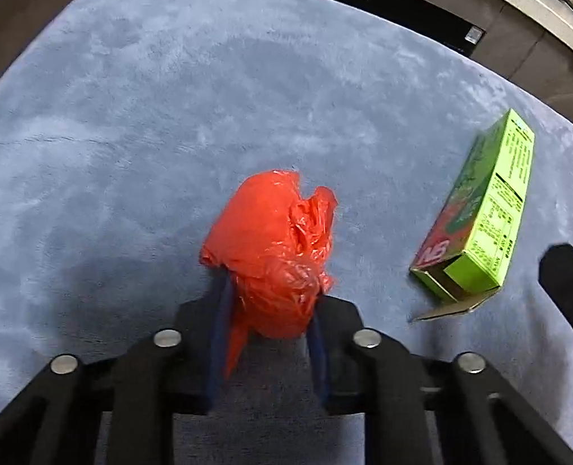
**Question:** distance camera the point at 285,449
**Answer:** 4.8 inches.

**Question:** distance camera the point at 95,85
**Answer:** 6.4 inches.

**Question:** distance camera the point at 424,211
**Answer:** 7.4 inches.

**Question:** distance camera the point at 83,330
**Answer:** 4.7 inches.

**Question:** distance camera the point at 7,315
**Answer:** 4.3 inches.

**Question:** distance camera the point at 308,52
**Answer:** 8.7 inches.

